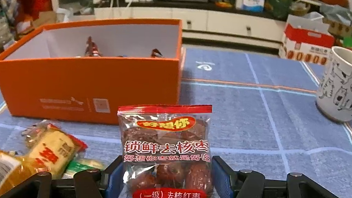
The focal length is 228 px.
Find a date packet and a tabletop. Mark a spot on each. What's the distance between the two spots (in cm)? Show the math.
Date packet: at (166, 156), depth ≈ 12.5 cm
Tabletop: at (272, 130), depth ≈ 29.8 cm
Offset in the image plane ≈ 14.6 cm
Depth offset = 29.8 - 12.5 = 17.3 cm
Straight-line distance = √(offset in the image plane² + depth offset²) = √(14.6² + 17.3²) = 22.6 cm
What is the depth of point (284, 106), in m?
0.343
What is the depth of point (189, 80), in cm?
39.7
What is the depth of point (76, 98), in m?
0.277
